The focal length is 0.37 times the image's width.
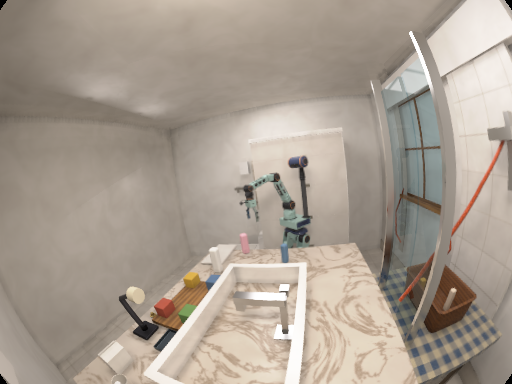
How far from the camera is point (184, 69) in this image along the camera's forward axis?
138.6 cm

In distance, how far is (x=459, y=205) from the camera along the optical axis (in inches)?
34.62

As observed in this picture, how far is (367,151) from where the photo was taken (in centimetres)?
261.7

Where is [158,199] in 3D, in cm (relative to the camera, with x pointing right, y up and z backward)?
(-169.9, -13.1, -300.1)

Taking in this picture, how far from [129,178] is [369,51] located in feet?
11.110

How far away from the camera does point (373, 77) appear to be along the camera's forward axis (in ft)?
5.844

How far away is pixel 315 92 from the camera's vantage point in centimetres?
243.3

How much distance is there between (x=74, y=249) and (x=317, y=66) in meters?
3.380

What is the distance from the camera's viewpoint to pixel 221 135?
3.155 meters

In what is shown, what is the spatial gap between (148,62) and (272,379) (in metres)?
2.110

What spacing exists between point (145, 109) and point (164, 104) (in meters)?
0.281

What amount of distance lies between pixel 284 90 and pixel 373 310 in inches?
101.04

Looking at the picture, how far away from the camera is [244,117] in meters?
3.007

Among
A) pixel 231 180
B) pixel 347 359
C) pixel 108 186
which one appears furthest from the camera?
pixel 231 180

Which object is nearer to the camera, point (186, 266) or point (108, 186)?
point (108, 186)

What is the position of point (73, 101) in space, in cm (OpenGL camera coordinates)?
(-183.8, 91.2, -110.7)

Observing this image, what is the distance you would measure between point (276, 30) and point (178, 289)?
2.053 meters

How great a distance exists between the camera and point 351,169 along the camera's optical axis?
2.733 meters

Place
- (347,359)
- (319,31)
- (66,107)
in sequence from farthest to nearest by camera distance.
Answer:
(66,107), (319,31), (347,359)

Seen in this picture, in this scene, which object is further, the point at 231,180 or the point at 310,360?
the point at 231,180

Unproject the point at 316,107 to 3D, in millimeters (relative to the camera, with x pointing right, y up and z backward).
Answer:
(962, 1344, -2702)

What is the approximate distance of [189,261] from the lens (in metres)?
3.467
